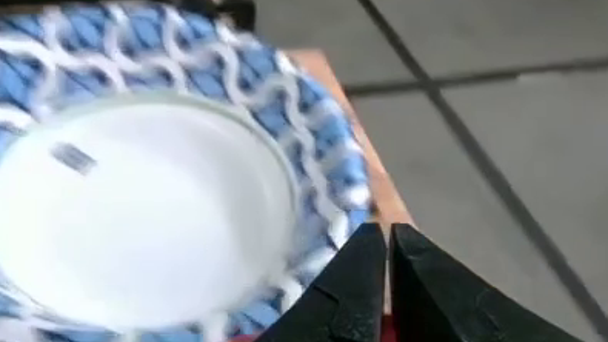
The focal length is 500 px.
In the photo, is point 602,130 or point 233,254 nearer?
point 233,254

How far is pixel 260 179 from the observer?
10.32 inches

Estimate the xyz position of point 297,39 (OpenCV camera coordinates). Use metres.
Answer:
(-0.022, -0.528, 2.033)

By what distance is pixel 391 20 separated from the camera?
7.325ft

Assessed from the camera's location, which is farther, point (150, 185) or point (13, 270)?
point (150, 185)

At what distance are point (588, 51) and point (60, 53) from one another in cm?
263.1

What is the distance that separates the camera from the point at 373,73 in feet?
6.45

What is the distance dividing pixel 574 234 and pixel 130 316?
167.6cm

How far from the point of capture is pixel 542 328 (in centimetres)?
6.0

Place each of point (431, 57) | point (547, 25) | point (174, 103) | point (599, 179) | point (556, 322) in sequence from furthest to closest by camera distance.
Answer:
1. point (547, 25)
2. point (431, 57)
3. point (599, 179)
4. point (556, 322)
5. point (174, 103)

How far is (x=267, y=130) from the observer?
0.26 m

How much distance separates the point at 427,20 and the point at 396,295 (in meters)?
2.37

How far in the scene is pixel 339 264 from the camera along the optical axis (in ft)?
0.28

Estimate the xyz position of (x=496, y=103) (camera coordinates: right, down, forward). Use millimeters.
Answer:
(773, -269, 1960)

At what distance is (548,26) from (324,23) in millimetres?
1192

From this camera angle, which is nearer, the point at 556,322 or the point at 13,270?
the point at 13,270

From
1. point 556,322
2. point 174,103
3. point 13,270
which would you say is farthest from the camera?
point 556,322

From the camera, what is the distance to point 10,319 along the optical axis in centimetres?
16.5

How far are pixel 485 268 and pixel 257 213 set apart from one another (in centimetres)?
134.3

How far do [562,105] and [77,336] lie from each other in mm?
2215

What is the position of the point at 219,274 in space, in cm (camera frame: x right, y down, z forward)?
(-3.7, 4.6, 22.5)

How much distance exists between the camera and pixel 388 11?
2.28 metres

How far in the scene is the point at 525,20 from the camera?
2.43 m
